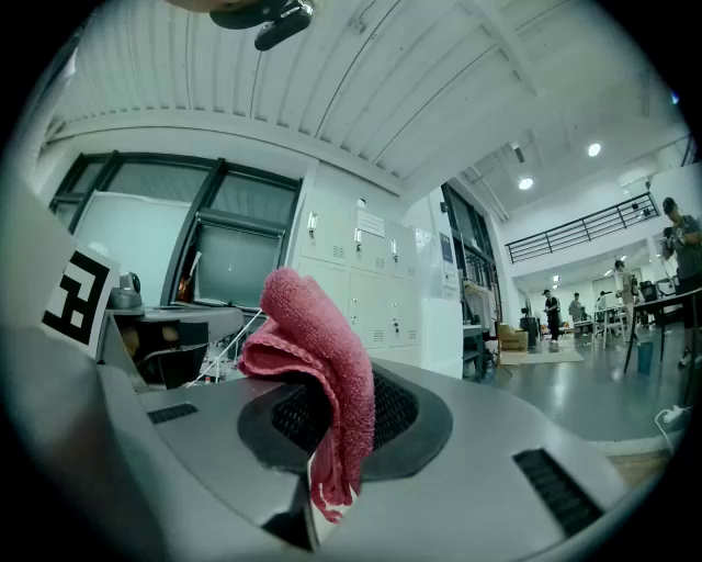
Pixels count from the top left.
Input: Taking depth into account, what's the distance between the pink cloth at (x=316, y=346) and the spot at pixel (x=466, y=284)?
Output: 2.91m.
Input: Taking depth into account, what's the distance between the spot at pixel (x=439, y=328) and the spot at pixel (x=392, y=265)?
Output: 0.62m.
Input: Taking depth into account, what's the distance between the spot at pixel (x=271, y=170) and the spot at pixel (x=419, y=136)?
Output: 1.68m.
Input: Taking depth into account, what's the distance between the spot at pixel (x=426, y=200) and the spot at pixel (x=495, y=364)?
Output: 2.76m.
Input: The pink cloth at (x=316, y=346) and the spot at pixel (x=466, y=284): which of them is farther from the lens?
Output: The spot at pixel (x=466, y=284).
